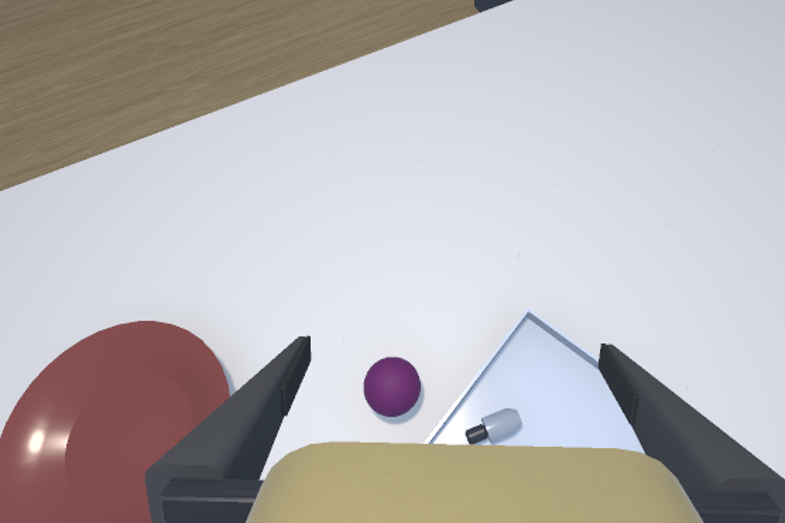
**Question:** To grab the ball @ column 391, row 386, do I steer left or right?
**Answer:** Left

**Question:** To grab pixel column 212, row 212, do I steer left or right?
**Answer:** Left

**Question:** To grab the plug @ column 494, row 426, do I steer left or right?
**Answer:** Right

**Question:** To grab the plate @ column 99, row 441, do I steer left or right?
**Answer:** Left

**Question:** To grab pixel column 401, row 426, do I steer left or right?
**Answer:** Left

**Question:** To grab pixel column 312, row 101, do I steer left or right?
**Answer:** Left

